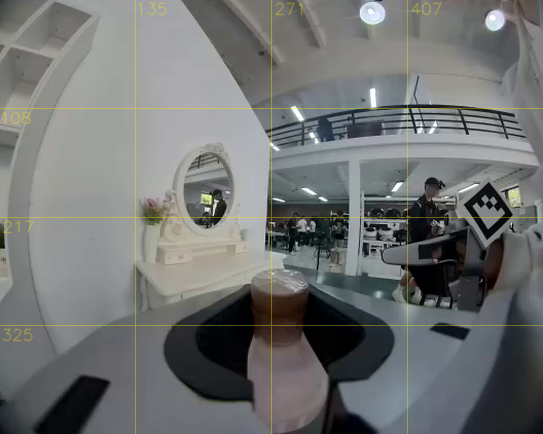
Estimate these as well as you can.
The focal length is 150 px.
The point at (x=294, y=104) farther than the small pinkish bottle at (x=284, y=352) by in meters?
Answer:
4.38
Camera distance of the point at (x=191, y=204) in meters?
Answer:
1.00
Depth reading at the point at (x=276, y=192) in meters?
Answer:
5.61
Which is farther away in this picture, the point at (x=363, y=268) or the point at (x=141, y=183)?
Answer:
point at (x=363, y=268)
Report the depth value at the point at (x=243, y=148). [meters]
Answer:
1.38
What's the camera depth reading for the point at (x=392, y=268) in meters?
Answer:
2.82
